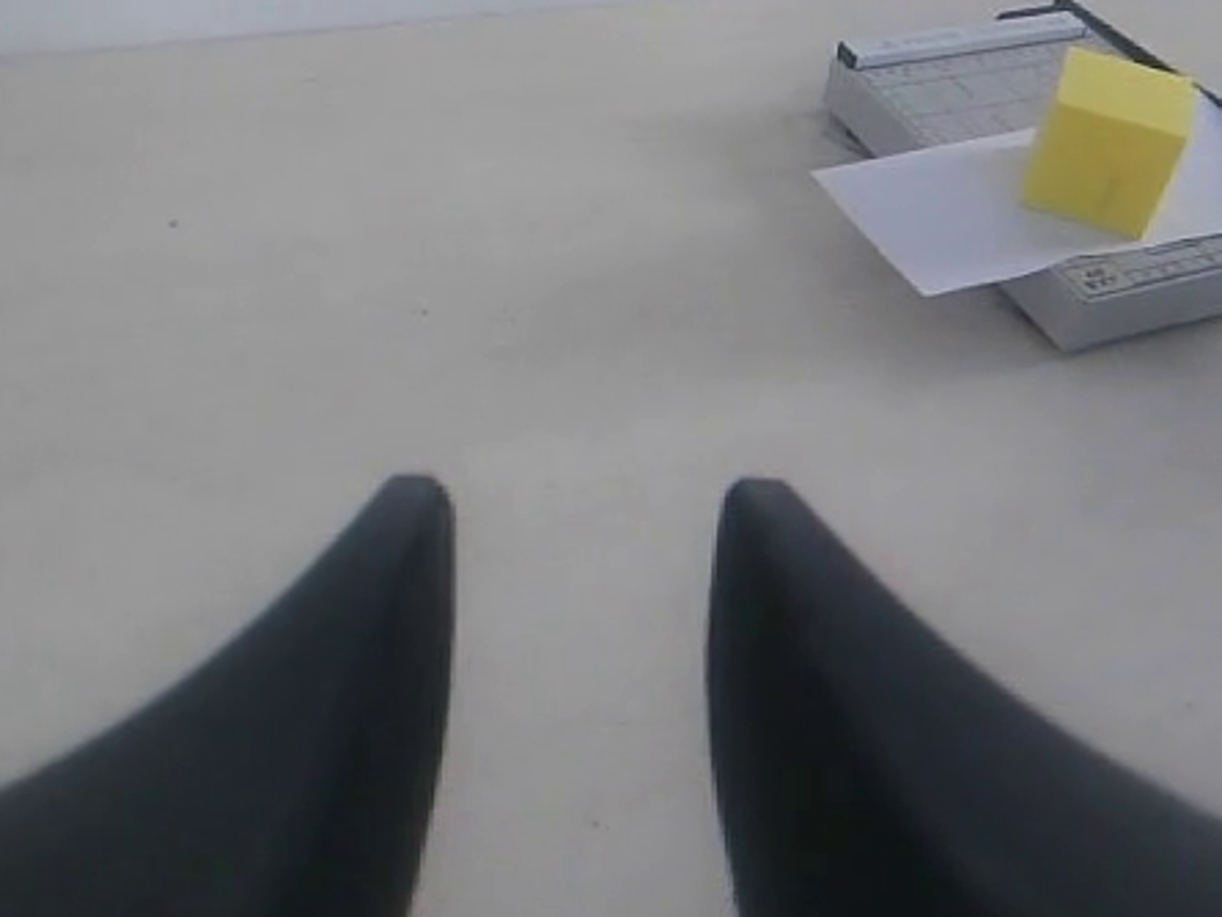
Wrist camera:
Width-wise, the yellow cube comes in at 63mm.
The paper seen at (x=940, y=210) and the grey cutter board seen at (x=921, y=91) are 109mm apart.
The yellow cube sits 621mm from the camera.
